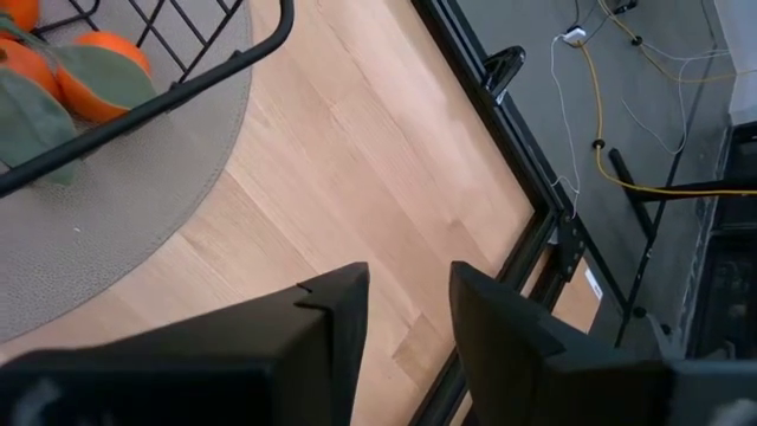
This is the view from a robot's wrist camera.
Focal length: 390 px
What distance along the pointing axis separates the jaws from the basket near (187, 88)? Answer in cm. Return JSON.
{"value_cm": 4.0}
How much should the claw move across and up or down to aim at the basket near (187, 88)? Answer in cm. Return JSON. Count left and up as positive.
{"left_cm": 7.4, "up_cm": 5.1}
